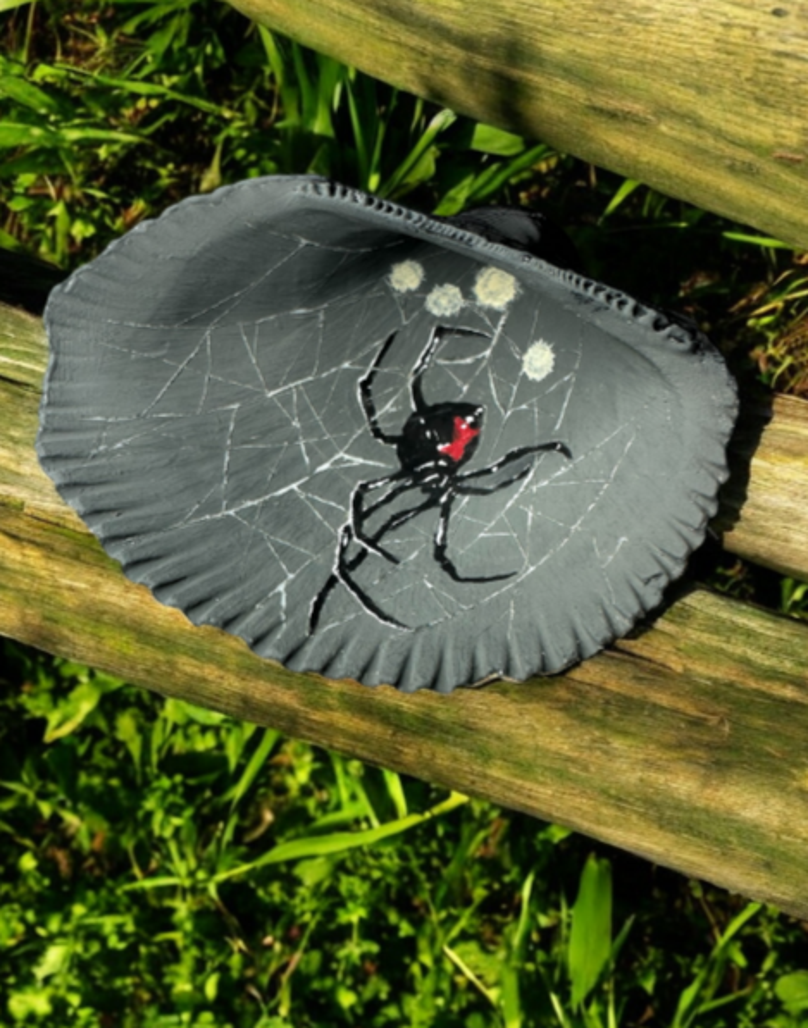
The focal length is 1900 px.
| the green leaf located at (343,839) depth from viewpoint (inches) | 10.7 |
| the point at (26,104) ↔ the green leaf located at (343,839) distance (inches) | 4.7 |
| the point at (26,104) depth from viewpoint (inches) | 11.2 |
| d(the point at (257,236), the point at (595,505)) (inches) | 2.1 |
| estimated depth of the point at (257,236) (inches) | 7.6 |
